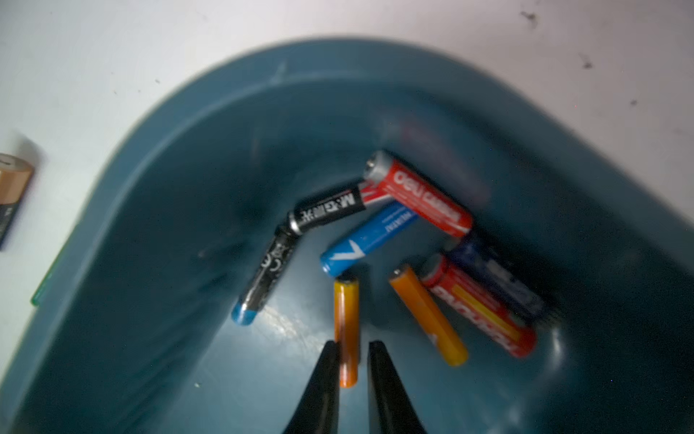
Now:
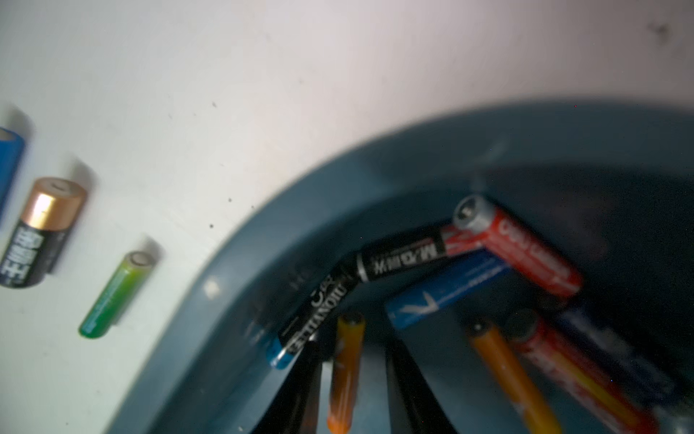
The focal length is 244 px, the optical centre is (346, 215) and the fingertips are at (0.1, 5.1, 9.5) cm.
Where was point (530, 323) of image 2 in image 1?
[436, 262]
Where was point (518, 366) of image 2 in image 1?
[431, 301]
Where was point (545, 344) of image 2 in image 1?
[447, 279]
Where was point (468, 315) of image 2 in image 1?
[391, 260]
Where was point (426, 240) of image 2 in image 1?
[345, 191]
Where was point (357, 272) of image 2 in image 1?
[290, 226]
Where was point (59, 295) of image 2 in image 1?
[11, 271]
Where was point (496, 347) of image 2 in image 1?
[412, 286]
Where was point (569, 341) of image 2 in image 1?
[465, 275]
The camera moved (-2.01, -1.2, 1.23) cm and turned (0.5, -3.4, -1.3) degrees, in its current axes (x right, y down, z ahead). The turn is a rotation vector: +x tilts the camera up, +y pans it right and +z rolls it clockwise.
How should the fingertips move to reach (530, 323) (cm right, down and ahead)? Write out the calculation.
Same point in image 1: (436, 262)
Lens distortion: small
With the camera's turn undone = (436, 262) rotated by (-0.5, 3.4, 1.3) degrees = (452, 268)
Parallax in x = 452 − 530 = -78 px
Pixels from centre = 452 − 346 = 106 px
Depth = (focal length × move right − pixels from centre × move ahead) ÷ parallax = (244 × (-2.01) − 106 × 1.23) ÷ (-78) = (-490.44 − 130.38) ÷ (-78) = -620.82 ÷ (-78) = 8.0 cm
Right of the camera ≈ 6.0 cm
Down from the camera ≈ 3.3 cm
Offset = (right, down, depth) − fingertips = (6.0, 3.3, 8.0) − (0.1, 5.1, 9.5) = (5.9, -1.8, -1.5) cm
Between the fingers? no
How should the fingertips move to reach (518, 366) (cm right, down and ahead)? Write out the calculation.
Same point in image 1: (431, 301)
Lens distortion: small
With the camera's turn undone = (431, 301) rotated by (-0.5, 3.4, 1.3) degrees = (446, 308)
Parallax in x = 446 − 518 = -72 px
Pixels from centre = 446 − 346 = 100 px
Depth = (focal length × move right − pixels from centre × move ahead) ÷ parallax = (244 × (-2.01) − 100 × 1.23) ÷ (-72) = (-490.44 − 123) ÷ (-72) = -613.44 ÷ (-72) = 8.5 cm
Right of the camera ≈ 6.0 cm
Down from the camera ≈ 4.9 cm
Offset = (right, down, depth) − fingertips = (6.0, 4.9, 8.5) − (0.1, 5.1, 9.5) = (5.9, -0.2, -1.0) cm
Between the fingers? no
